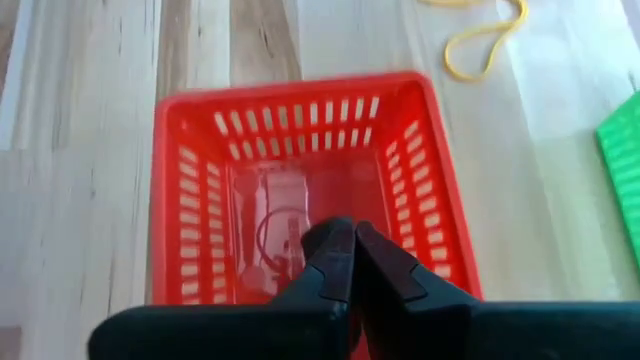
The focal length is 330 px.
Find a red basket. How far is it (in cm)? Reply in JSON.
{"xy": [190, 180], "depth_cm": 14.1}
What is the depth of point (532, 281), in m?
0.173
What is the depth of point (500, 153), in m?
0.191
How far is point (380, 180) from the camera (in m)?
0.180
